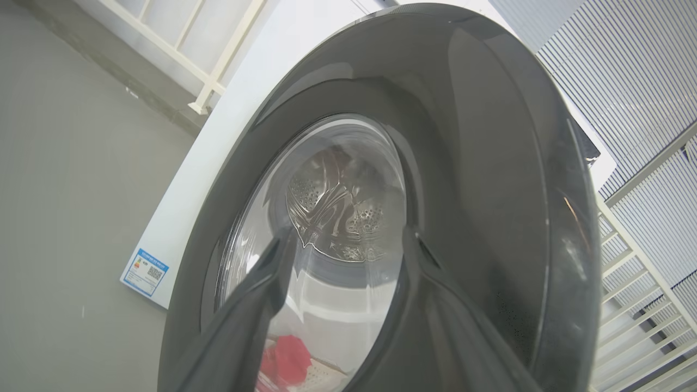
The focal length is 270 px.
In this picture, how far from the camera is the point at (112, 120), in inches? ~37.1 inches
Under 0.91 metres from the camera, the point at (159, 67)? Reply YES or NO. NO
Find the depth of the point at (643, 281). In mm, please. ~1599 millimetres
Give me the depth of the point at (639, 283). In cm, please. ~160.9 centimetres
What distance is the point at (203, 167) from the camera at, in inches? ~18.2 inches
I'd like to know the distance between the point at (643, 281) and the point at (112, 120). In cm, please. ~292.5 centimetres
